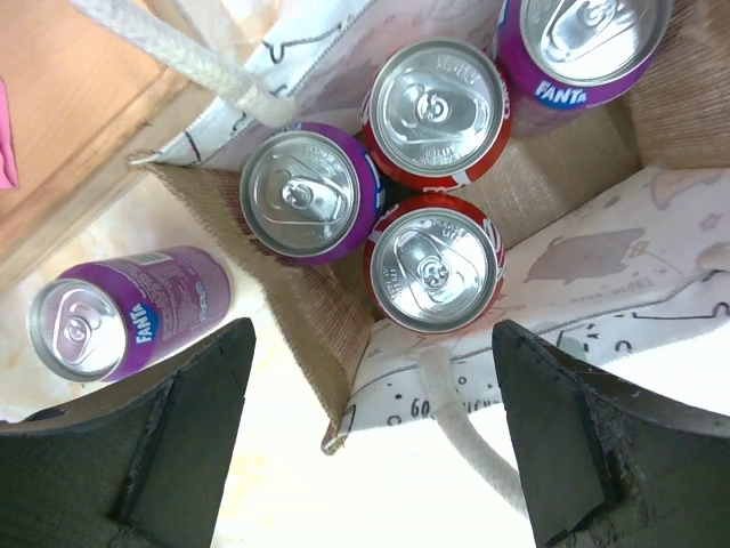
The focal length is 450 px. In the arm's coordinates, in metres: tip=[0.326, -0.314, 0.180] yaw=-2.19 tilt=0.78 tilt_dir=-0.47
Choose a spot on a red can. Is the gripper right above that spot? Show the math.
Red can: at (435, 250)
Spot straight below the gripper: (391, 307)
Offset right in the image ≈ 0.018 m
Offset up in the image ≈ 0.024 m
Image right, in the arm's axes = (cos(yaw), sin(yaw)) = (cos(-2.19), sin(-2.19)) = (-0.580, -0.814)
Image up, in the arm's axes = (-sin(yaw), cos(yaw)) = (0.814, -0.580)
Move = offset right × image right + offset up × image up = 0.018 × (-0.580, -0.814) + 0.024 × (0.814, -0.580) = (0.009, -0.029) m
New position = tip + move = (0.326, -0.314) + (0.009, -0.029) = (0.335, -0.343) m
Length of the move = √(0.009² + (-0.029)²) = 0.030 m
Lined up (within 0.02 m)? 0.030 ≥ 0.02, so no
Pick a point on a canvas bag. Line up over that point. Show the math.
Canvas bag: at (356, 360)
Spot straight below the gripper: (391, 307)
Offset right in the image ≈ -0.019 m
Offset up in the image ≈ -0.030 m
Image right, in the arm's axes = (cos(yaw), sin(yaw)) = (cos(-2.19), sin(-2.19)) = (-0.580, -0.814)
Image up, in the arm's axes = (-sin(yaw), cos(yaw)) = (0.814, -0.580)
Move = offset right × image right + offset up × image up = -0.019 × (-0.580, -0.814) + (-0.030) × (0.814, -0.580) = (-0.013, 0.033) m
New position = tip + move = (0.326, -0.314) + (-0.013, 0.033) = (0.313, -0.281) m
Length of the move = √((-0.013)² + 0.033²) = 0.035 m
Already lined up (within 0.02 m)? 0.035 ≥ 0.02, so no
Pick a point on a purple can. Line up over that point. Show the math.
Purple can: at (313, 196)
Spot straight below the gripper: (391, 307)
Offset right in the image ≈ -0.033 m
Offset up in the image ≈ 0.048 m
Image right, in the arm's axes = (cos(yaw), sin(yaw)) = (cos(-2.19), sin(-2.19)) = (-0.580, -0.814)
Image up, in the arm's axes = (-sin(yaw), cos(yaw)) = (0.814, -0.580)
Move = offset right × image right + offset up × image up = -0.033 × (-0.580, -0.814) + 0.048 × (0.814, -0.580) = (0.058, -0.001) m
New position = tip + move = (0.326, -0.314) + (0.058, -0.001) = (0.384, -0.315) m
Length of the move = √(0.058² + (-0.001)²) = 0.058 m
Already lined up (within 0.02 m)? 0.058 ≥ 0.02, so no
